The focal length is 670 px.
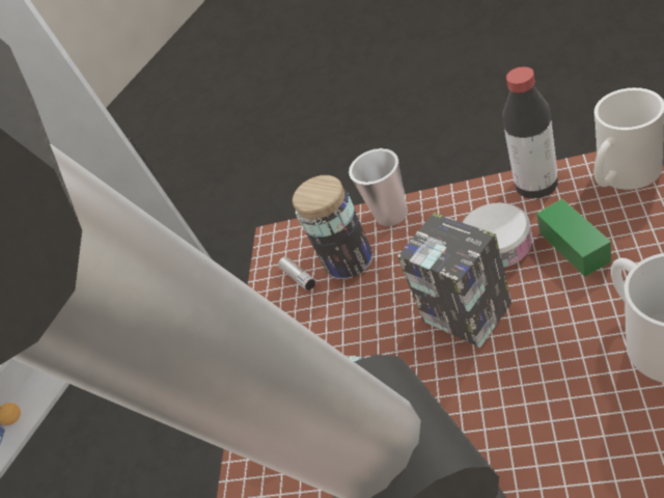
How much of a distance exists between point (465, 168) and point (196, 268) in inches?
82.73

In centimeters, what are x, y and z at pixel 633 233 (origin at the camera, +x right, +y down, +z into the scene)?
(35.5, -1.8, 78.8)

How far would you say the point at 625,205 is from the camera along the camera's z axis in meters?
0.819

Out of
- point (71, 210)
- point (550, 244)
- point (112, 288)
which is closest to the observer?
point (71, 210)

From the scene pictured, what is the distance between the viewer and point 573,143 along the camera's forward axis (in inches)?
87.71

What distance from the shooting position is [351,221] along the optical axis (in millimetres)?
828

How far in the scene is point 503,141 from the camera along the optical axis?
2.345 m

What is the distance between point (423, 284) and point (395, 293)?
12.0 cm

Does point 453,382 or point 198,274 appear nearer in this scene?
point 198,274

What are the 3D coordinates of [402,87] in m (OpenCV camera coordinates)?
(0.288, -0.664, 2.757)

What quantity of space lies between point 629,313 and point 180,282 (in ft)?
1.602

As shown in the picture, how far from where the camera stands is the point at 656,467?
2.010 ft

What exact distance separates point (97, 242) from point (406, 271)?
1.665 feet

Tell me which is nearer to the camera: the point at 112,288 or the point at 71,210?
the point at 71,210

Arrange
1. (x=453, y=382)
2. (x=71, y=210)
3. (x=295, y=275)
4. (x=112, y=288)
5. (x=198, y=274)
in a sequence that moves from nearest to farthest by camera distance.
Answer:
(x=71, y=210), (x=112, y=288), (x=198, y=274), (x=453, y=382), (x=295, y=275)

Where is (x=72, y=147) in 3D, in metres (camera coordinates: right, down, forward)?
(-0.720, -0.280, 1.856)

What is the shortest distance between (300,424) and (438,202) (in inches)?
24.05

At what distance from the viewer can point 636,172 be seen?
0.812 m

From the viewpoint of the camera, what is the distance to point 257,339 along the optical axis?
0.327 meters

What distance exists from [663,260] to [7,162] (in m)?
0.613

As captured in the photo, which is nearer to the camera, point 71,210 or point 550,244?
point 71,210

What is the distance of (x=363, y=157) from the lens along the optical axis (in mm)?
902

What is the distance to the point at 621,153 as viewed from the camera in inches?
31.30
